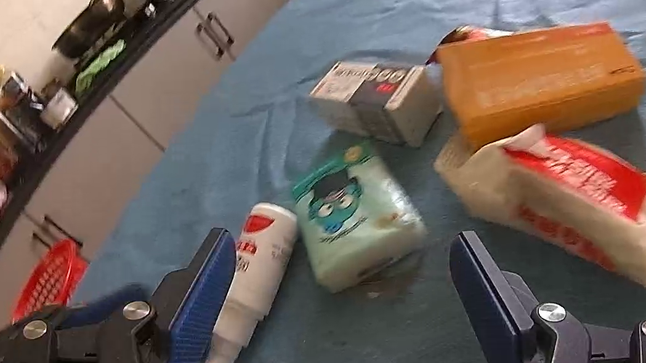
(1) Laying a cloth over one half of the frame, right or left, which half leaves the orange box at 539,80 uncovered?
Solution: Left
(2) If the left half of the photo were blacked out, could you still see the part of the red basket at 50,280?
Solution: No
